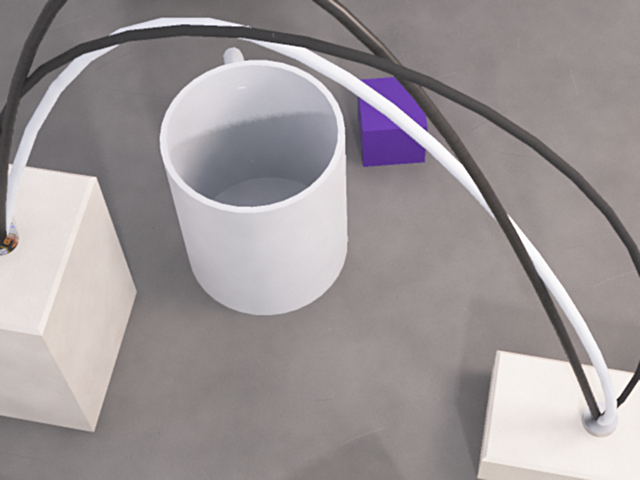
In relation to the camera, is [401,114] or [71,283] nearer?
[401,114]

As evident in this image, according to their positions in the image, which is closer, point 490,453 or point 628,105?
point 490,453

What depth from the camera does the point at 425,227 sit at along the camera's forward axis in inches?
27.19

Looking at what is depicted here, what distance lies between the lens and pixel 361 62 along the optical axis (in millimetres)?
368

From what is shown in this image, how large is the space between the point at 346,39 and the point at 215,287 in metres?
0.198

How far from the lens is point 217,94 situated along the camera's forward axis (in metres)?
0.628

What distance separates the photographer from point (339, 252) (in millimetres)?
659

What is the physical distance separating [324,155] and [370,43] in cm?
28.0

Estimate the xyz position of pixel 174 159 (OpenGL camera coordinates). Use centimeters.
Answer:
(-7.5, 4.1, -61.9)

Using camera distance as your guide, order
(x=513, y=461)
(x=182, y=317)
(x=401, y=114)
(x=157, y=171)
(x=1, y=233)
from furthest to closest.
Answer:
(x=157, y=171) > (x=182, y=317) > (x=513, y=461) > (x=1, y=233) > (x=401, y=114)

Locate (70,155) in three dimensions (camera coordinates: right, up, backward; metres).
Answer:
(-0.149, 0.051, -0.723)

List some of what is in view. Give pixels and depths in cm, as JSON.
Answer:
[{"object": "mug", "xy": [256, 162], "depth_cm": 69.2}]

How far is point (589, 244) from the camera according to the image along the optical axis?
26.84 inches

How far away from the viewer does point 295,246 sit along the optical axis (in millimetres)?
609

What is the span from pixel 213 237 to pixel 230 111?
8.0 cm

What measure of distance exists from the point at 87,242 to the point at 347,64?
0.244 m

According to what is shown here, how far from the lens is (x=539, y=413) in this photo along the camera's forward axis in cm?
60.0

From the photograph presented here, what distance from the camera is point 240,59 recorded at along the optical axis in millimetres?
636
